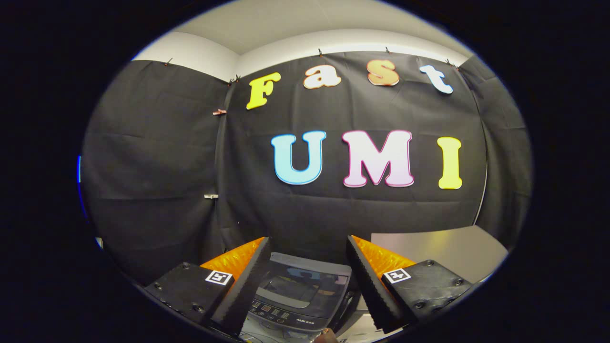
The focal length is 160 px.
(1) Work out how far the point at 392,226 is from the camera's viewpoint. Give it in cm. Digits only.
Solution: 65.0
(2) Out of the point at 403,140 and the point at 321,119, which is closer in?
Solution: point at 403,140
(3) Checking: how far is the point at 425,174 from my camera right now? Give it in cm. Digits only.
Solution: 59.8
